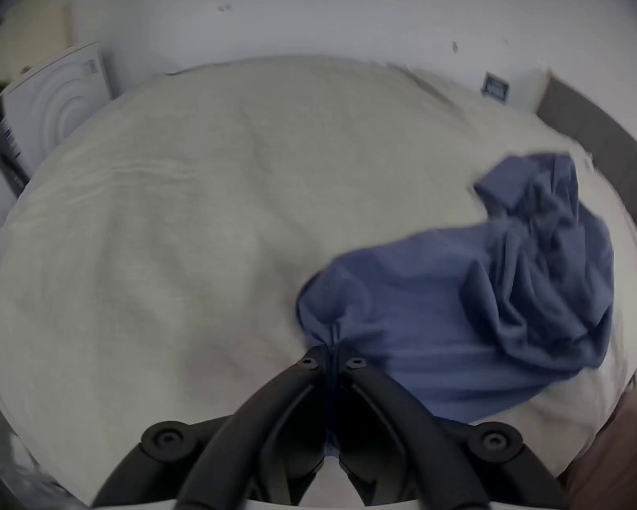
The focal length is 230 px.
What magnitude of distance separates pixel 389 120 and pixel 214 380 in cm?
36.0

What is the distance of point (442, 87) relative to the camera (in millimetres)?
505

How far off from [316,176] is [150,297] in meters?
0.168

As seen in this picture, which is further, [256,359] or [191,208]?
[191,208]

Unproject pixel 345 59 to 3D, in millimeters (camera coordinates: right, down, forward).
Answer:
(89, -723, 634)

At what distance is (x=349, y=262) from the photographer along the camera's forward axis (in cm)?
14.0

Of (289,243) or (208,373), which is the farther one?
(289,243)

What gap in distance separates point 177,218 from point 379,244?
162 millimetres

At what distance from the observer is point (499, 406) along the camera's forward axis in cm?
9.1

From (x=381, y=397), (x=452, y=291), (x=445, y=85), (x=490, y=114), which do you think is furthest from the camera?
(x=445, y=85)

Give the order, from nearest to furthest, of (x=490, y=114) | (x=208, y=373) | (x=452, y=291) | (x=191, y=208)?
(x=208, y=373) → (x=452, y=291) → (x=191, y=208) → (x=490, y=114)

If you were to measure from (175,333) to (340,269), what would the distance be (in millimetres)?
111

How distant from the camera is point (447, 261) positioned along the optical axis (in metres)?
0.132

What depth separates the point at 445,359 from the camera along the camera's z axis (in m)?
0.113

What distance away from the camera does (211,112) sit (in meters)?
0.283

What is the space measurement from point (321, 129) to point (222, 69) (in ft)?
1.933

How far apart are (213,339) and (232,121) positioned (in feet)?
0.894

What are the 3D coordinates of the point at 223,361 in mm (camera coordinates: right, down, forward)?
(-54, 60, 114)

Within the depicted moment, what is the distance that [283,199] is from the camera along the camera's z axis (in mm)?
181

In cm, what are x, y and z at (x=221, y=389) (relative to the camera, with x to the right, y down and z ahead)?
(-5.4, 7.4, 10.5)

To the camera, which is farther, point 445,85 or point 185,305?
point 445,85

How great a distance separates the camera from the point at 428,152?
0.242 m

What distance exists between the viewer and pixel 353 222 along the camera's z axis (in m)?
0.172
